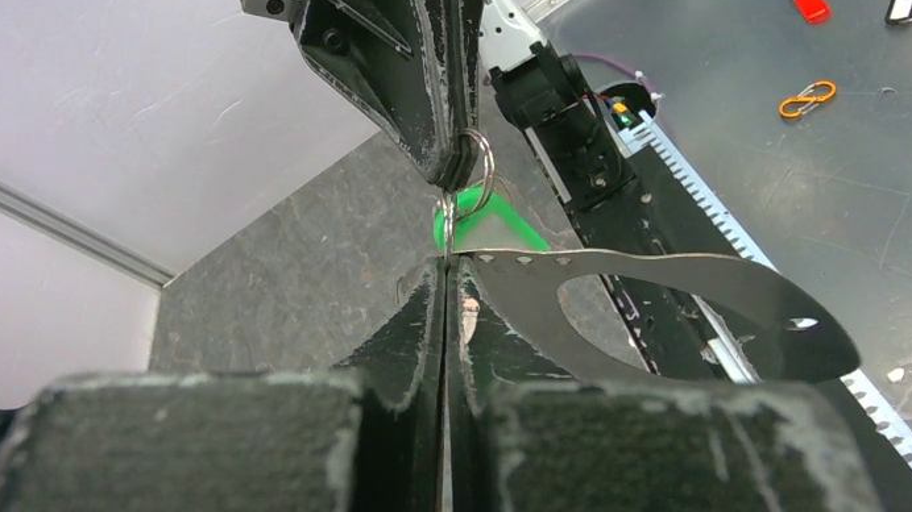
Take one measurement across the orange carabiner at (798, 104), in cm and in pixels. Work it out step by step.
Actual span ≈ 5.4 cm
Endpoints: (780, 115), (833, 84)
Span in pixels = √((833 − 780)² + (115 − 84)²) = 61 px
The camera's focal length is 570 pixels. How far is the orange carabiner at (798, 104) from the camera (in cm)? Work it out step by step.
Depth = focal length × actual span / span in pixels = 570 × 5.4 / 61 = 50.5 cm
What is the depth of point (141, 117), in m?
0.86
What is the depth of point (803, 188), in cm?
49.4
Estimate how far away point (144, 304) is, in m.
1.01
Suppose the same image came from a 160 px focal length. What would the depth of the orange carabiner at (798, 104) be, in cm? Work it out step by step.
Depth = focal length × actual span / span in pixels = 160 × 5.4 / 61 = 14.2 cm
